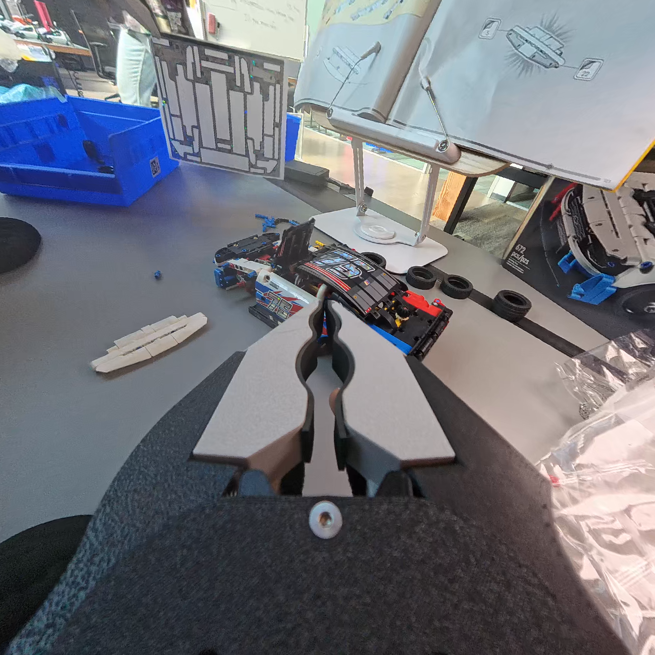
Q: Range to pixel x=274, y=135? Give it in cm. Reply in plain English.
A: Pixel x=274, y=135 sits about 44.9 cm away.
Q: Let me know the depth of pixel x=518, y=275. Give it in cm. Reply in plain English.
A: Maybe 45.6 cm.
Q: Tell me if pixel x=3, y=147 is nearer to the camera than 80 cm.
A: yes
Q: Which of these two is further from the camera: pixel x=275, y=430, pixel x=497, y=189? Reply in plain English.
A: Pixel x=497, y=189 lies farther out.
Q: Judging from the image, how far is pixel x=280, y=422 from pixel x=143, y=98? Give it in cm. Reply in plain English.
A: I'd say 158.7 cm.
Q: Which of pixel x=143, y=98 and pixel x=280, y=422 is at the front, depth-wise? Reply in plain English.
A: Pixel x=280, y=422 is in front.
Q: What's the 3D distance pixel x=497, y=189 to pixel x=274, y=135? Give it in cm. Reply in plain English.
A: 378.7 cm or so.
